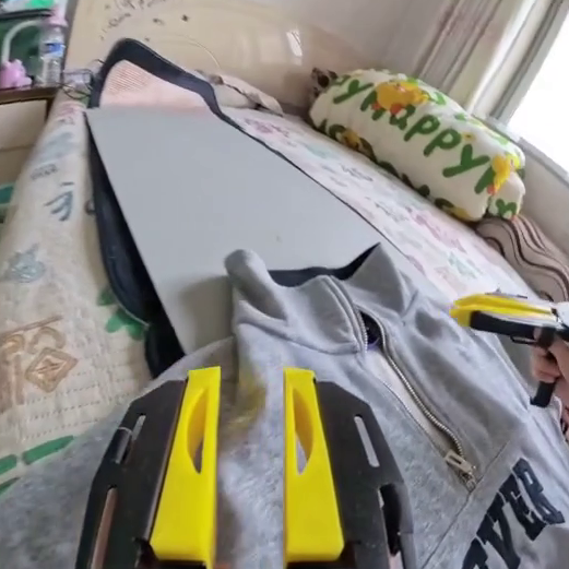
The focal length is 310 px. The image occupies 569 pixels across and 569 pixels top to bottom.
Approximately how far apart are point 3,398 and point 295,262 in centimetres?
34.0

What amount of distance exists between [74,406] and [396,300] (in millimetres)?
354

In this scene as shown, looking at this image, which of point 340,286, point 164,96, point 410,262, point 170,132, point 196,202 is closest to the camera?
point 340,286

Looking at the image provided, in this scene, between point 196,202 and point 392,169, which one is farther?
point 392,169

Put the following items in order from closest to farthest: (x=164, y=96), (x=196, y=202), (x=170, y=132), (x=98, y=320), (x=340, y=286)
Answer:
(x=98, y=320), (x=340, y=286), (x=196, y=202), (x=170, y=132), (x=164, y=96)

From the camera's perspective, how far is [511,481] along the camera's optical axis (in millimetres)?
235

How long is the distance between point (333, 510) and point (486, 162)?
4.875ft

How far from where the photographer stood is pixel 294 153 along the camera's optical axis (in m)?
0.979

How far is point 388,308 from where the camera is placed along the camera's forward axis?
1.181 feet

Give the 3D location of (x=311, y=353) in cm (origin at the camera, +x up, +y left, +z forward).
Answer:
(-5.6, -2.3, 25.0)

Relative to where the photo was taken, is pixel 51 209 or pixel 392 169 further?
pixel 392 169

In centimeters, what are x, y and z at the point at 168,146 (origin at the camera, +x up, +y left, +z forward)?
(30.9, 23.9, 61.9)

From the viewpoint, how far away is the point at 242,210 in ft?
1.516

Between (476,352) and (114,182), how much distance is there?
58.8 cm

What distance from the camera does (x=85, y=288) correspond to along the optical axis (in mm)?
262

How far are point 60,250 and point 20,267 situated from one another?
51mm

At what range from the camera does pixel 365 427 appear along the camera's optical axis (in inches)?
3.40

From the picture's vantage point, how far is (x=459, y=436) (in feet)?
0.828

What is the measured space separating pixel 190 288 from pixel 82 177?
34.3cm

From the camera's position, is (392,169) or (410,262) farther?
(392,169)

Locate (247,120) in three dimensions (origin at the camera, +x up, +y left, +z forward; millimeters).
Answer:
(672, 134, 1182)

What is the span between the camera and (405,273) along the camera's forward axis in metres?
0.397

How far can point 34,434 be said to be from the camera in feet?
0.483
